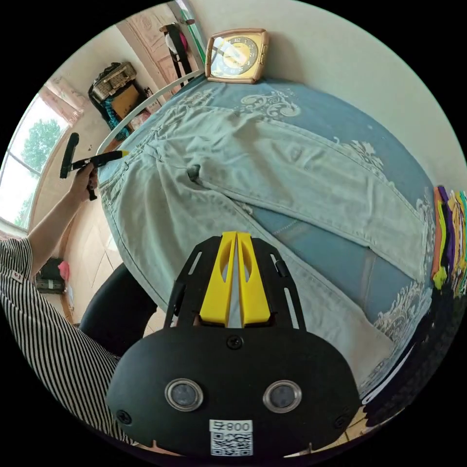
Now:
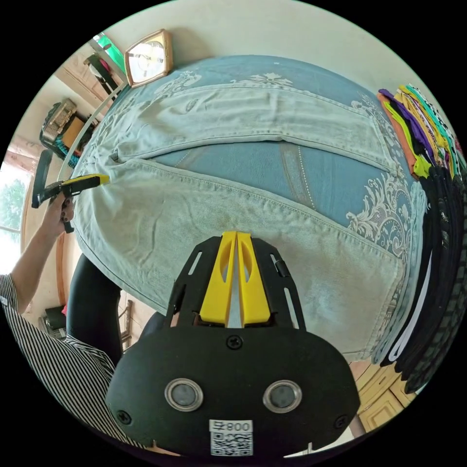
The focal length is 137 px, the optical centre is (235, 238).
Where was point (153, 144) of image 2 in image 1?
[253, 188]
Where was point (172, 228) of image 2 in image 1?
hidden
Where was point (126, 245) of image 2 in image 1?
hidden
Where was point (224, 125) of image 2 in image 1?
[332, 208]
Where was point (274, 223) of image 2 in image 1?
[342, 317]
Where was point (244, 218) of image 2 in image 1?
[326, 310]
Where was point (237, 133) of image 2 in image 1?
[341, 225]
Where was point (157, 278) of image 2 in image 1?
hidden
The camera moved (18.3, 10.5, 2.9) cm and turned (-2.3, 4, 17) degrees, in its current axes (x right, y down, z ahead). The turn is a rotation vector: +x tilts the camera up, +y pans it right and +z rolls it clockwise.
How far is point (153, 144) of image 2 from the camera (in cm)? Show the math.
In image 1: (253, 188)
Lens distortion: too large to triangulate
Depth by eye ≈ 25.2 cm
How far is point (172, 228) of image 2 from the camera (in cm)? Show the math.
In image 1: hidden, so can't triangulate
Depth by eye ≈ 22.3 cm
